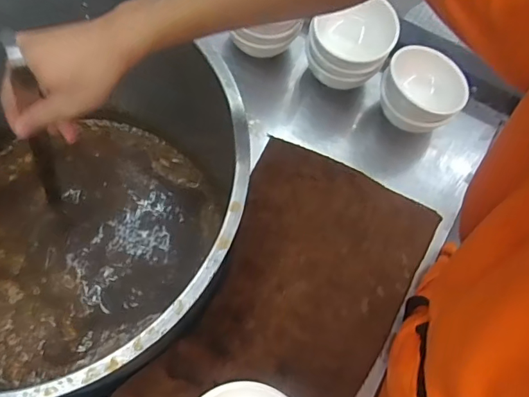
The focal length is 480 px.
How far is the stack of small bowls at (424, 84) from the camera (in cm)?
61.7
